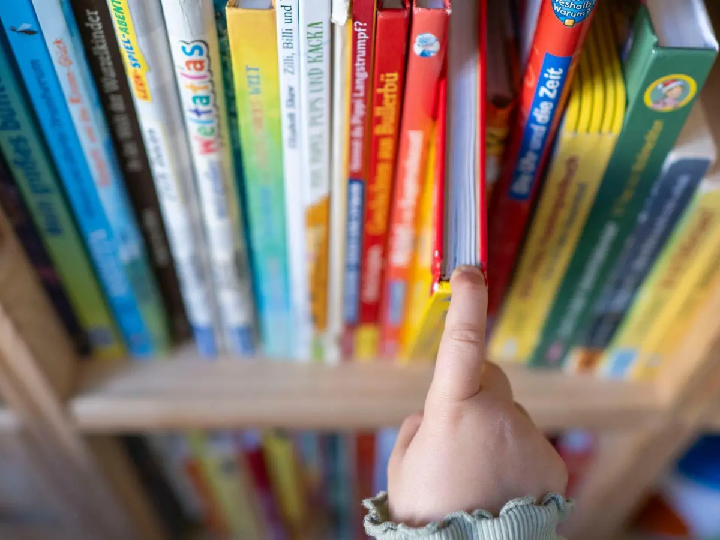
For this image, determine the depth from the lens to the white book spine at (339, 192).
20.5 inches
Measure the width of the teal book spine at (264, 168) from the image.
0.7 inches
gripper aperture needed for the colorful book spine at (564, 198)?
1.0 inches
